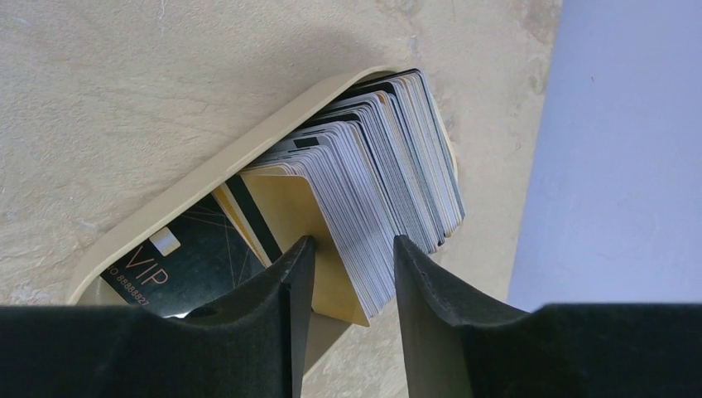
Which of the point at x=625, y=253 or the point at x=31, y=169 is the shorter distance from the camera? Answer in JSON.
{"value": "point at x=31, y=169"}

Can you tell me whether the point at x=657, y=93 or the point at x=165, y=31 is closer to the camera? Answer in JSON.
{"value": "point at x=165, y=31"}

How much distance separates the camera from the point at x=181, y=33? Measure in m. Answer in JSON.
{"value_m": 0.153}

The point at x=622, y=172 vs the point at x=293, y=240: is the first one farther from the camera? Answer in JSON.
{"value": true}

